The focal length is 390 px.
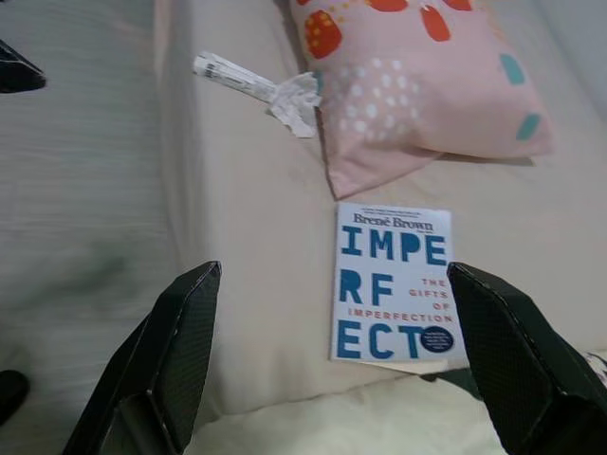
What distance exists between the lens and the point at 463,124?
586 millimetres

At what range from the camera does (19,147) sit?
33.96 inches

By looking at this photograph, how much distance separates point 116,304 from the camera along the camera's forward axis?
2.679ft

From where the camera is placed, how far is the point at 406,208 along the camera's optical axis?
0.519m

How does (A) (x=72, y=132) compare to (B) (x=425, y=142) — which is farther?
(A) (x=72, y=132)

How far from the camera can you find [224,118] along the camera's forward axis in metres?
0.524

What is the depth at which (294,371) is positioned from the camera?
0.402m

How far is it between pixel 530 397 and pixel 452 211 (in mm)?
546

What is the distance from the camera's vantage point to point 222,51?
575 millimetres

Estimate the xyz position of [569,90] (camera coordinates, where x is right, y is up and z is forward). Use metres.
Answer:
(0.580, 0.304, 0.856)

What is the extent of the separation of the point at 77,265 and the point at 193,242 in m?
0.501

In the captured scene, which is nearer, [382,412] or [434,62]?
[382,412]

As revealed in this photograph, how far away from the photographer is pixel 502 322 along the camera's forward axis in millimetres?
84

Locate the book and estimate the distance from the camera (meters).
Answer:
[394,281], 0.469 meters

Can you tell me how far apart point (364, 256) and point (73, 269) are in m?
0.656

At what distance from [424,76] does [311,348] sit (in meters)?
0.378

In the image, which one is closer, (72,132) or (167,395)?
(167,395)

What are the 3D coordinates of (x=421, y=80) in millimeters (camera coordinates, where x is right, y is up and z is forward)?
(156, 198, 519)
